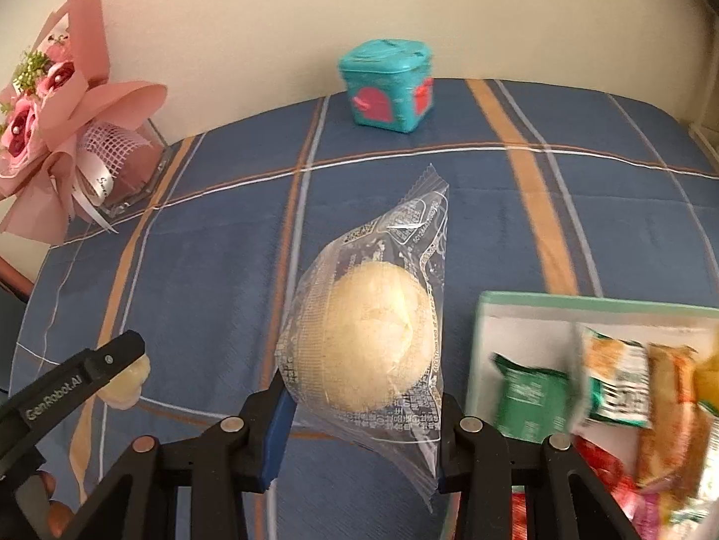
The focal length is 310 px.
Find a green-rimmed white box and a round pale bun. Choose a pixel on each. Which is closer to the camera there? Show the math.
Green-rimmed white box: pixel (531, 329), depth ≈ 16.6 cm
Round pale bun: pixel (373, 344), depth ≈ 9.0 cm
Depths: 9.0 < 16.6
Answer: round pale bun
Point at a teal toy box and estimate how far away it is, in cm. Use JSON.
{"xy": [387, 77], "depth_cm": 22.9}
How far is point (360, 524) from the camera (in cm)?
14.3
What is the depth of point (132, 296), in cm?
27.3
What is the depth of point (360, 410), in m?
0.087
